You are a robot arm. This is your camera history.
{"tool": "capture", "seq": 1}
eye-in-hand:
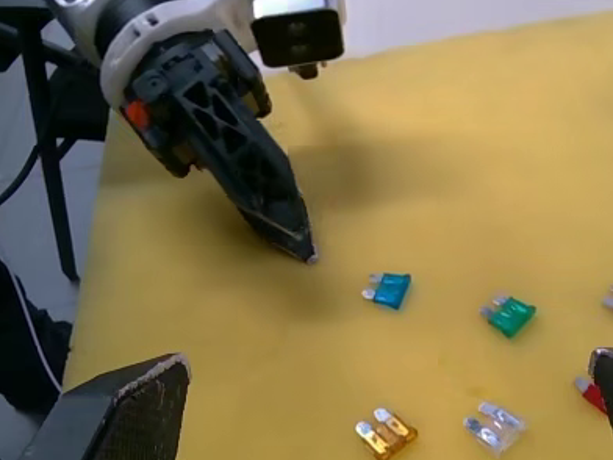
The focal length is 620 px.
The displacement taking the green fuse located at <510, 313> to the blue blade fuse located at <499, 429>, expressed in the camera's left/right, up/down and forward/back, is 1.2 cm left, 4.4 cm down and 2.9 cm back.
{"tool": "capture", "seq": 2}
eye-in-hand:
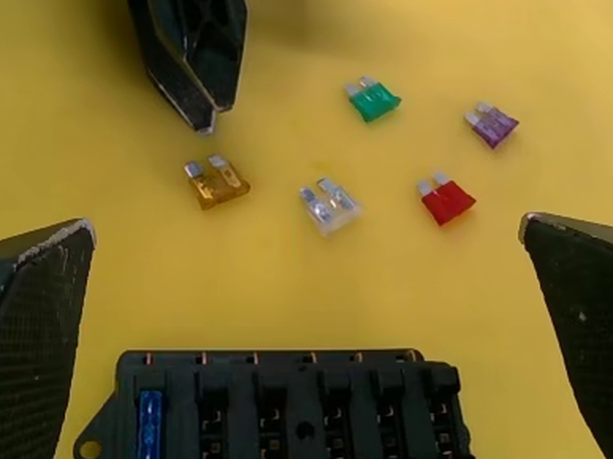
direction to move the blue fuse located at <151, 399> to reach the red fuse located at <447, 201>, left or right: right
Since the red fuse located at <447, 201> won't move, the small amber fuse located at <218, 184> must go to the right in the image to meet it.
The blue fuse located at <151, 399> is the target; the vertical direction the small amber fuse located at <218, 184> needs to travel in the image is down.
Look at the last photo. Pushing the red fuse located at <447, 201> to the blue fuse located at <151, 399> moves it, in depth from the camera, closer
